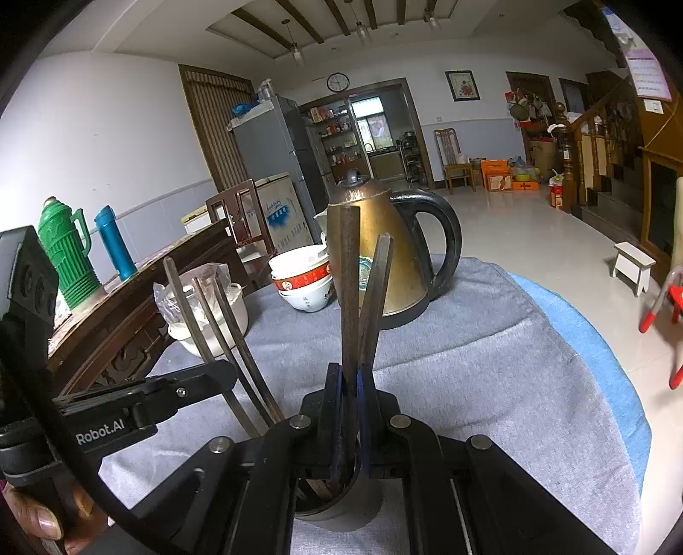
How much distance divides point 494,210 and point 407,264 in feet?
9.19

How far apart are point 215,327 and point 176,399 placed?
81 millimetres

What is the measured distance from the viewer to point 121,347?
0.44 metres

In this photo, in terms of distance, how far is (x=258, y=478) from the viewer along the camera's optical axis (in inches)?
2.15

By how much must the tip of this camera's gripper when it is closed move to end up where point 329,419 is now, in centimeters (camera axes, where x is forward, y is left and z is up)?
(-4.8, 0.6, -0.3)

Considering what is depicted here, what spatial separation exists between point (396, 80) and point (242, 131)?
264.9 centimetres

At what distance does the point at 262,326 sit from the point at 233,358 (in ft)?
1.15

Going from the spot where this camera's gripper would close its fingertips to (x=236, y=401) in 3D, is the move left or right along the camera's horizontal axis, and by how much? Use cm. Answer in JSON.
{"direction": "left", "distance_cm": 6.6}

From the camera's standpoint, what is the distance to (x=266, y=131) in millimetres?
2259

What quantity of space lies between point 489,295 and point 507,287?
0.04m

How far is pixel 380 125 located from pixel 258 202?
11.727 ft

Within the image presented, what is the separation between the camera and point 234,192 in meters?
1.41

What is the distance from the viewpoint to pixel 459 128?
10.756ft

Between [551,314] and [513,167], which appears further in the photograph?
[513,167]

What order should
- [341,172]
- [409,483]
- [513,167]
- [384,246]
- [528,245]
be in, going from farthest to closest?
[341,172] → [513,167] → [528,245] → [384,246] → [409,483]

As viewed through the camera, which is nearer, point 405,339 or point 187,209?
point 405,339

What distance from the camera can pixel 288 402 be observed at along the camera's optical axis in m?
0.32

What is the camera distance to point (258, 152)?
2.40 metres

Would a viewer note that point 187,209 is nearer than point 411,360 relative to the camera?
No

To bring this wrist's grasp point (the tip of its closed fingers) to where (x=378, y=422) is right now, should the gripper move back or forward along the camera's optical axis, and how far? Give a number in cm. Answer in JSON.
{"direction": "back", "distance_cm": 5.0}

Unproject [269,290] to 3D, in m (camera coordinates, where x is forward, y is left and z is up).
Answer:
(0.661, 0.196, 0.028)

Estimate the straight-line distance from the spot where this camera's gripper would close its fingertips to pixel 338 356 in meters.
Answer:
0.25

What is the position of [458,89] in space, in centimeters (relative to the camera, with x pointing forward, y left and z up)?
(288.5, -181.8, 340.3)

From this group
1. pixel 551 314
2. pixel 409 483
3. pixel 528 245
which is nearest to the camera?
pixel 409 483

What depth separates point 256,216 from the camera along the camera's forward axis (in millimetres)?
1437

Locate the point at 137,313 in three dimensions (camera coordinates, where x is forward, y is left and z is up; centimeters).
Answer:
(49.3, 50.8, -2.9)

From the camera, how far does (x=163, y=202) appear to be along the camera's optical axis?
1.52 meters
